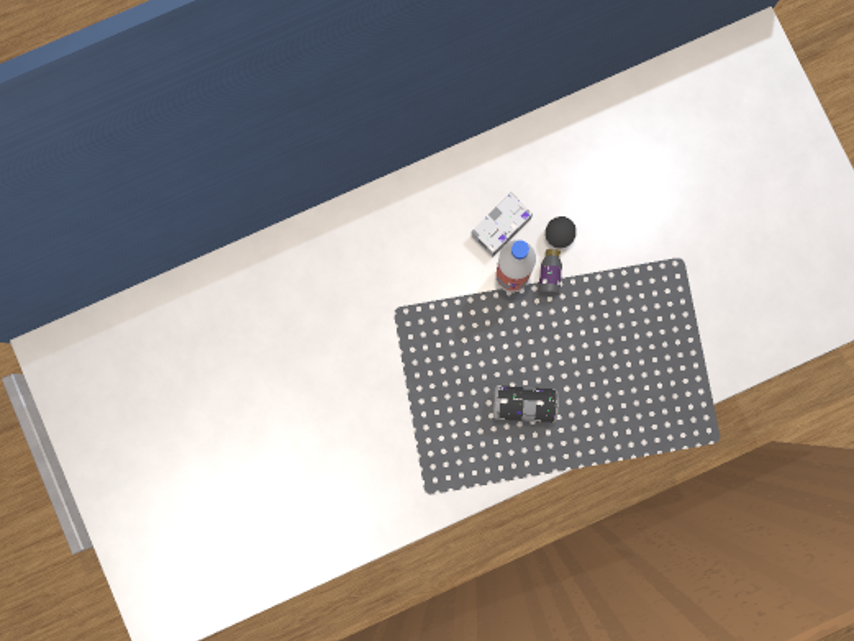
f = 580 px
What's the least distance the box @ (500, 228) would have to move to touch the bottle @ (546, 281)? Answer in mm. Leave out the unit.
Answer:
69
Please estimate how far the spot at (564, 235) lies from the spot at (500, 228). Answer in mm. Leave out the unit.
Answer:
128
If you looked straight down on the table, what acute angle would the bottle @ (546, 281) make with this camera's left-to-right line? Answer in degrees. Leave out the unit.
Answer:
83
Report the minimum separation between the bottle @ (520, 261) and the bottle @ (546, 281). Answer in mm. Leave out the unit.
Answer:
21
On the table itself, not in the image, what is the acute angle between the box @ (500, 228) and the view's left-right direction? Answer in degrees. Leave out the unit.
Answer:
45
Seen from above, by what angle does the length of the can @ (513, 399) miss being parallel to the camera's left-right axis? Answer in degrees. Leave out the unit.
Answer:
4
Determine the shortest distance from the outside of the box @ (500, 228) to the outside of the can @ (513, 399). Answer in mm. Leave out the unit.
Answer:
265
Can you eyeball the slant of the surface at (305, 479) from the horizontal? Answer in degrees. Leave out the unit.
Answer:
0
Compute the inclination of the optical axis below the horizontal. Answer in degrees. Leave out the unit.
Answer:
80
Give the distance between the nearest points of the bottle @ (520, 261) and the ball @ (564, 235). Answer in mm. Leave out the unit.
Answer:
61
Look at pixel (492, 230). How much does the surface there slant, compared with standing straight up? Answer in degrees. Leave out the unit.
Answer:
90
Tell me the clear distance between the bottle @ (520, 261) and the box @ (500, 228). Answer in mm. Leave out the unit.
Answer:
22
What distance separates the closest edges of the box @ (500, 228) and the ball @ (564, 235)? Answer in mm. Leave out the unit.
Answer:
36
